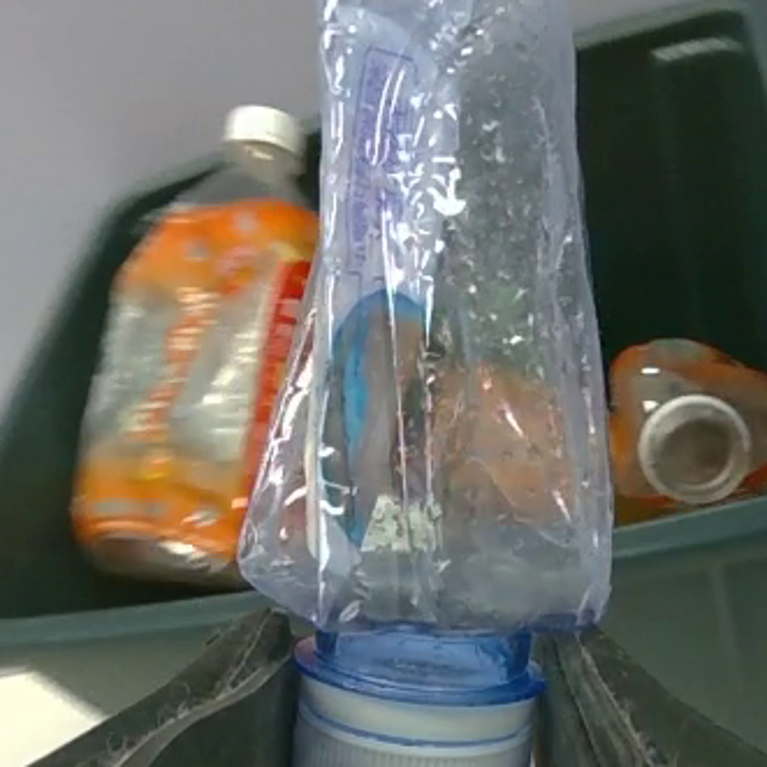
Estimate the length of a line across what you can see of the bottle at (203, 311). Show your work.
True size: about 20.0 cm
Endpoints: (140, 576), (252, 107)
Apparent size = sqrt((252 - 140)^2 + (576 - 107)^2) = 482 px
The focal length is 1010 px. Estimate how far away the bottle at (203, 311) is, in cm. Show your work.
Distance = focal length * true size / apparent size = 1010 * 20.0 / 482 = 41.9 cm
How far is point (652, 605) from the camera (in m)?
0.273
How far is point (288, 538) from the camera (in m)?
0.119
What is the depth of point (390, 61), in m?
0.126
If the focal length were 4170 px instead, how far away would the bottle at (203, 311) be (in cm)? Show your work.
Distance = focal length * true size / apparent size = 4170 * 20.0 / 482 = 173.0 cm
